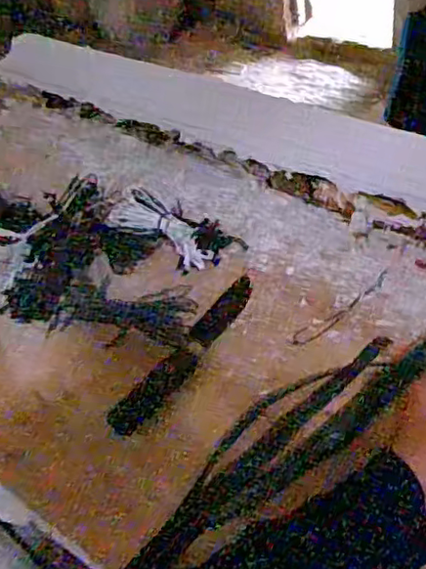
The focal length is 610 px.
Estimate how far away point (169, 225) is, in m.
0.655
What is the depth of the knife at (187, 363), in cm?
59.4
